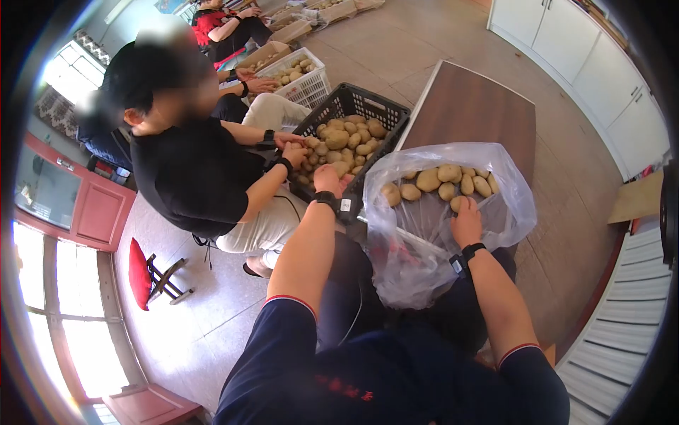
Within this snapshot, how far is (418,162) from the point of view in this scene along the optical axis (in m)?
0.603

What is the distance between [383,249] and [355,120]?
2.085 ft

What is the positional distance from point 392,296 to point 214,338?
1125 mm

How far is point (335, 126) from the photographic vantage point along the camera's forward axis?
0.900 m

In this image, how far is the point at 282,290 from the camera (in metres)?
0.324

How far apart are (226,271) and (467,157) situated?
1.270 m

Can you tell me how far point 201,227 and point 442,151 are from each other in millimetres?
729

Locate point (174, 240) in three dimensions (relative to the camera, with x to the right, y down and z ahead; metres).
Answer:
(-1.293, 0.182, 1.243)

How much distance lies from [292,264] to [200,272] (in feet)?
3.921

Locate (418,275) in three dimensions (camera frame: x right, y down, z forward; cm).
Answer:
(19.8, 16.3, 56.7)

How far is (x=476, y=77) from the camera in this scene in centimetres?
81.6

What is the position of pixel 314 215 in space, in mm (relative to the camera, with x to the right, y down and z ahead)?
(-66, -2, 446)

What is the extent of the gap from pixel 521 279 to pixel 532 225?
646mm

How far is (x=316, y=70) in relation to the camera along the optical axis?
985 mm

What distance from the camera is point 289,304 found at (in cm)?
29.2

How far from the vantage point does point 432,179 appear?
651 mm

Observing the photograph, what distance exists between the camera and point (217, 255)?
1.155 m

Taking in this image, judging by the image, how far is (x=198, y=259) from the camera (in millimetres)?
1151
